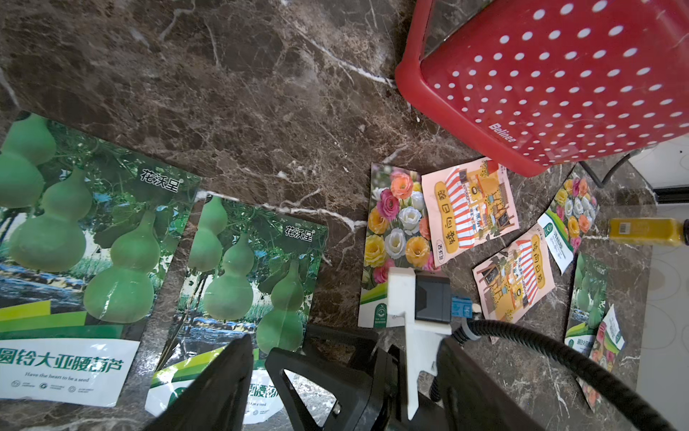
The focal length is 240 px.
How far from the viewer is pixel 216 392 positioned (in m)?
0.071

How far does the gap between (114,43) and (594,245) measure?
30.06 inches

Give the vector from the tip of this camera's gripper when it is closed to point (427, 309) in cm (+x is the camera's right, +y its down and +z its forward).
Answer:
(6.1, 1.3, 7.6)

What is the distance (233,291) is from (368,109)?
0.226 metres

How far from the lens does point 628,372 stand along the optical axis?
1.725 feet

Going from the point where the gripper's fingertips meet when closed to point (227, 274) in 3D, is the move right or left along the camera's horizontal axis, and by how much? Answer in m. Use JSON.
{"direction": "left", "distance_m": 0.101}

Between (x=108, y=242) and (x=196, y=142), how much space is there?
3.82 inches

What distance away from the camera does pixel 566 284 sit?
0.436 meters

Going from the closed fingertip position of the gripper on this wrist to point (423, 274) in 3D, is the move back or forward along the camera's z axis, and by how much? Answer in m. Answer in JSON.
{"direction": "forward", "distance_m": 0.085}

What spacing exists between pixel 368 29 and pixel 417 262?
10.48 inches

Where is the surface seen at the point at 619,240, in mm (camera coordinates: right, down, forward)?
(562, 47, 486)

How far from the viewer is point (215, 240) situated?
211mm

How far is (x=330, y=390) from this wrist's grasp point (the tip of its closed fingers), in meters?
0.089

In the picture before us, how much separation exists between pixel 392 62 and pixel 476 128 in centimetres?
12.7

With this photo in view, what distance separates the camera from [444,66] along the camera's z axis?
237mm

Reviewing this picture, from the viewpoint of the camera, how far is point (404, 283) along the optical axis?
177 millimetres

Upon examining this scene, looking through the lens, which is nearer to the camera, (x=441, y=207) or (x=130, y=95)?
(x=130, y=95)

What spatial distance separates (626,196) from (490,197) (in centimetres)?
46.2

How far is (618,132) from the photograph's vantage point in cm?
24.5

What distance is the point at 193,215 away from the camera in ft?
0.680

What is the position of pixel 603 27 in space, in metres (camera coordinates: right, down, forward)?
(0.181, -0.121, 0.166)

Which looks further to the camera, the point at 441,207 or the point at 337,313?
the point at 441,207

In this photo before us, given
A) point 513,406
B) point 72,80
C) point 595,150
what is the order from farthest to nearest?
point 595,150 > point 72,80 > point 513,406

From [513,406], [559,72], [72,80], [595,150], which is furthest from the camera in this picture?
[595,150]

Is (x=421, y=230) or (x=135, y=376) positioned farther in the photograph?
(x=421, y=230)

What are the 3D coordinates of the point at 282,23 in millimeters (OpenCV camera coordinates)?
(-59, -179, 241)

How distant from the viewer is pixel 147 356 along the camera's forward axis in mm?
191
